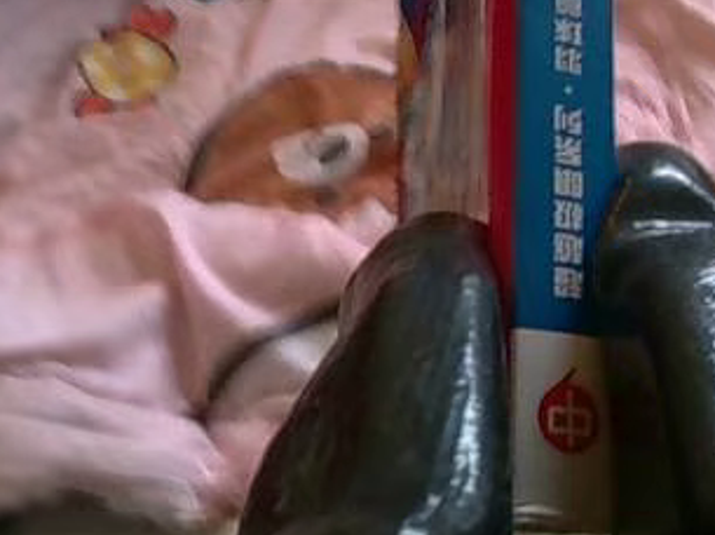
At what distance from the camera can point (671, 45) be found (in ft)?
2.011

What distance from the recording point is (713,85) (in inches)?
22.54

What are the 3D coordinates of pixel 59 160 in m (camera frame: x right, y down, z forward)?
(-0.184, -0.067, 0.619)

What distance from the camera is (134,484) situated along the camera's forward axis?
0.408 meters

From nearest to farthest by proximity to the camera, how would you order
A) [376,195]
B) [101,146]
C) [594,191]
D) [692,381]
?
1. [692,381]
2. [594,191]
3. [376,195]
4. [101,146]

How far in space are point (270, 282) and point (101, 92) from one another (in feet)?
0.917

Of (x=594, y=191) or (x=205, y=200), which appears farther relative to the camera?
(x=205, y=200)

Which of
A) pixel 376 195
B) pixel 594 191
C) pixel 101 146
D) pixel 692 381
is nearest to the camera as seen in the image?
pixel 692 381

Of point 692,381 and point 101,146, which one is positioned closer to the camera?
point 692,381

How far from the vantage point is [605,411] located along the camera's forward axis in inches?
3.07

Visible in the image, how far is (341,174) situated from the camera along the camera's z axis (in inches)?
22.00

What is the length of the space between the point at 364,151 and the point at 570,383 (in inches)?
19.69

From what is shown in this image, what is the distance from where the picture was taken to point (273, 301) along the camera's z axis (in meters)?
0.461

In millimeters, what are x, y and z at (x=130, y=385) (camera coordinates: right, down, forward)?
(-98, 52, 431)

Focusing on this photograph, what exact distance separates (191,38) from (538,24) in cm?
65.6

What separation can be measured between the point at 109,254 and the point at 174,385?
3.28 inches

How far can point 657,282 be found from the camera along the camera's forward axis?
0.072 meters

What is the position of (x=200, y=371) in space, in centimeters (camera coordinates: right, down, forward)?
(-7.2, 4.8, 45.4)

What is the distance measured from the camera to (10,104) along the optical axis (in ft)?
2.188

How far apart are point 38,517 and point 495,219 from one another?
397 mm

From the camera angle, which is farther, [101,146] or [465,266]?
[101,146]

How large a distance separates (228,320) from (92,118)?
0.848 feet

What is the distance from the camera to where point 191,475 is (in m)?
0.420
